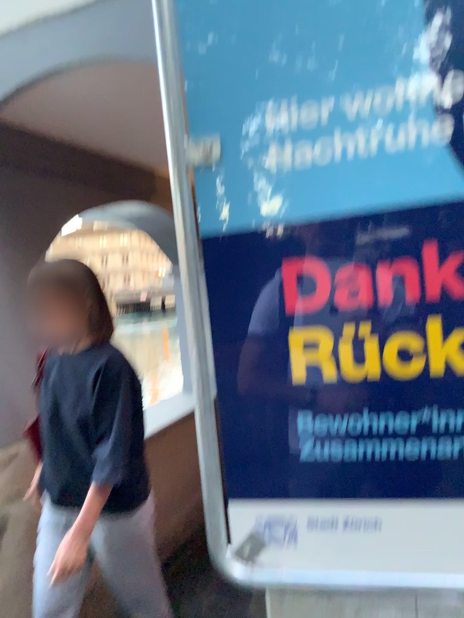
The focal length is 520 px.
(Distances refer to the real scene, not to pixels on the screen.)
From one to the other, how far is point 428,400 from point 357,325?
0.43 feet

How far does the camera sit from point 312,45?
656 mm

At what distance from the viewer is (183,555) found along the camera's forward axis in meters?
3.08

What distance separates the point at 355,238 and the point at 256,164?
170mm

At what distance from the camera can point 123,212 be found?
286 cm

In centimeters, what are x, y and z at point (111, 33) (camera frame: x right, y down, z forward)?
(-36, -80, 153)

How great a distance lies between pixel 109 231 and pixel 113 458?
5.44ft

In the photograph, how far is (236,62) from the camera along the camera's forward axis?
0.70 meters

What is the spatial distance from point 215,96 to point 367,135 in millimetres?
222

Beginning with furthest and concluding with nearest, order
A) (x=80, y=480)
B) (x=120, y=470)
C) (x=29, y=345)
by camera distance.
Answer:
(x=29, y=345)
(x=80, y=480)
(x=120, y=470)

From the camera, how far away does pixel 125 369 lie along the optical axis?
5.31 feet

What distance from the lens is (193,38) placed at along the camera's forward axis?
703mm

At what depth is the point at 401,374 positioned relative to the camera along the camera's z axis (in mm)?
682

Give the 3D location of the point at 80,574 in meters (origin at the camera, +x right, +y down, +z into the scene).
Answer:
(-0.48, 0.87, 1.64)

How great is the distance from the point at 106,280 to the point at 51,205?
699 millimetres

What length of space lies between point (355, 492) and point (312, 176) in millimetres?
436

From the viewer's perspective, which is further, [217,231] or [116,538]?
[116,538]

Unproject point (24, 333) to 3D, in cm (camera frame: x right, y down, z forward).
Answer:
(-86, 13, 215)

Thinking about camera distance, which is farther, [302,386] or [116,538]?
[116,538]

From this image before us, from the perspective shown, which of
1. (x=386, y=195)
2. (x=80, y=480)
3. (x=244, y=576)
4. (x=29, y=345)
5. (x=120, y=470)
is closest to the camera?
(x=386, y=195)

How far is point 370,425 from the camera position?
696 mm

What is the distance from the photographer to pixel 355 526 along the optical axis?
701 millimetres
